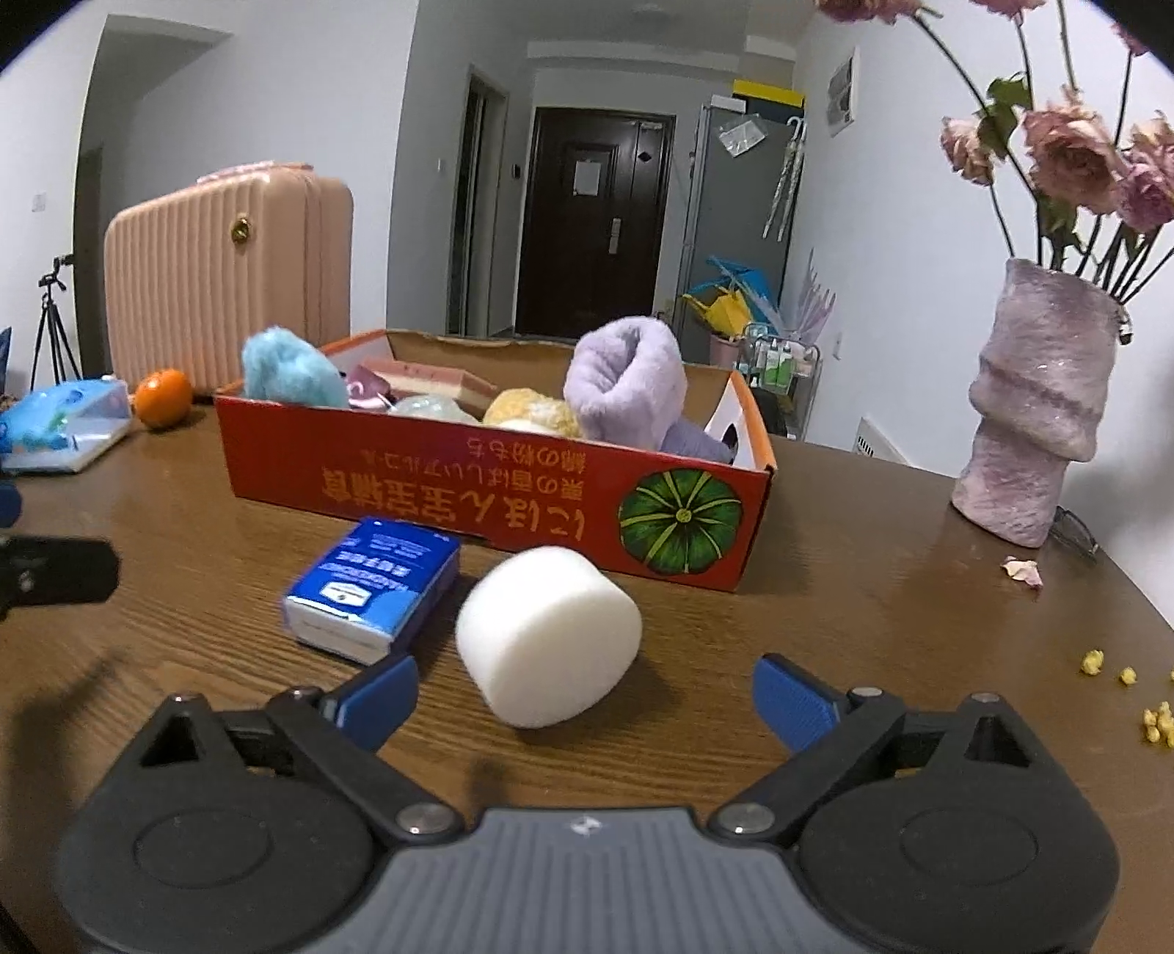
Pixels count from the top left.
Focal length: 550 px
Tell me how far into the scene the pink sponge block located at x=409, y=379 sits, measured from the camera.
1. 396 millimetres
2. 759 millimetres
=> 1
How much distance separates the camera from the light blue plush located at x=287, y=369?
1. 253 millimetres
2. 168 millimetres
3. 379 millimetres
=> 1
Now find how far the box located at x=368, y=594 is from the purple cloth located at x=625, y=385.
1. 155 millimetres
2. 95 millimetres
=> 1
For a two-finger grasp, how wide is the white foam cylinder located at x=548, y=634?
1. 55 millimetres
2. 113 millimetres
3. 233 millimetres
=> 1
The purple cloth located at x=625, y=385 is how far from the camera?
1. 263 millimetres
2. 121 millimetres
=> 1
